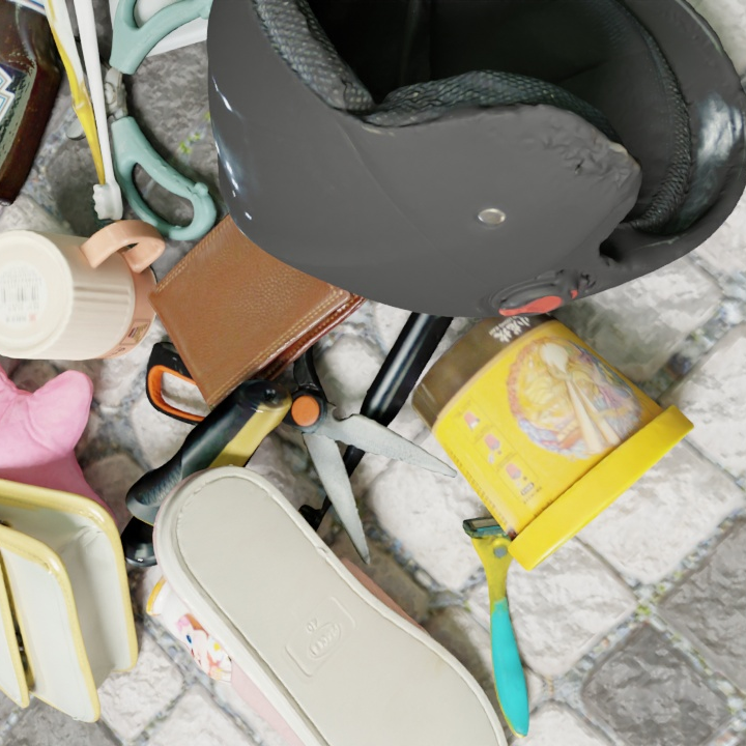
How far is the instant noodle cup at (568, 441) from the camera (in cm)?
52.9
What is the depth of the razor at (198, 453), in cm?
59.1
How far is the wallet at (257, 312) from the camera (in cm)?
59.2
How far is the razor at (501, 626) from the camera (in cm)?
57.6
